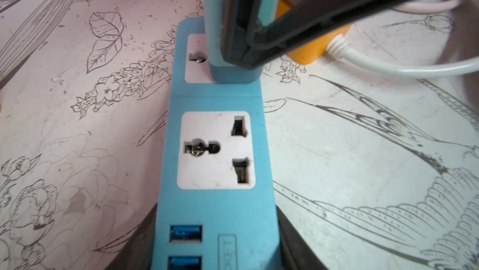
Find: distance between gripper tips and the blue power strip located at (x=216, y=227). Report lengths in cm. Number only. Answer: 2.7
